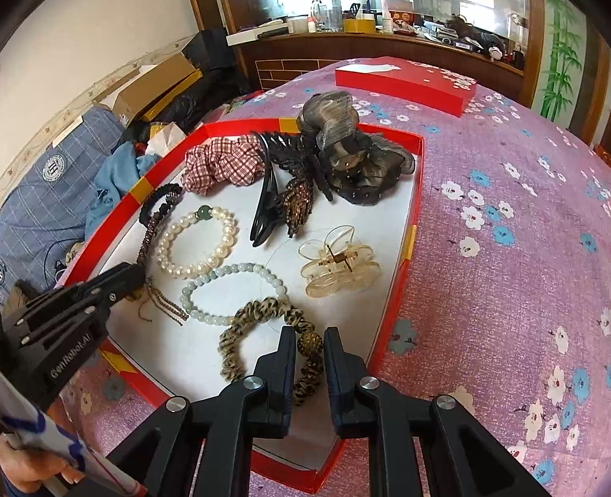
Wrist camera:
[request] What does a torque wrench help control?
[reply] How tightly a fastener is turned
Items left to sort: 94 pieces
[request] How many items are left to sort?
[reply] There are 94 pieces left to sort.
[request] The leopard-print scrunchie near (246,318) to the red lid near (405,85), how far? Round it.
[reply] 16 inches
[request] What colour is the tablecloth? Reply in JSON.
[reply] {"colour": "purple"}
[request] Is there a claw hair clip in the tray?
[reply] Yes, there is a translucent claw clip in the tray.
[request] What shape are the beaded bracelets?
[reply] Round loops
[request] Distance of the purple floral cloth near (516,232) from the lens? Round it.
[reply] 6 inches
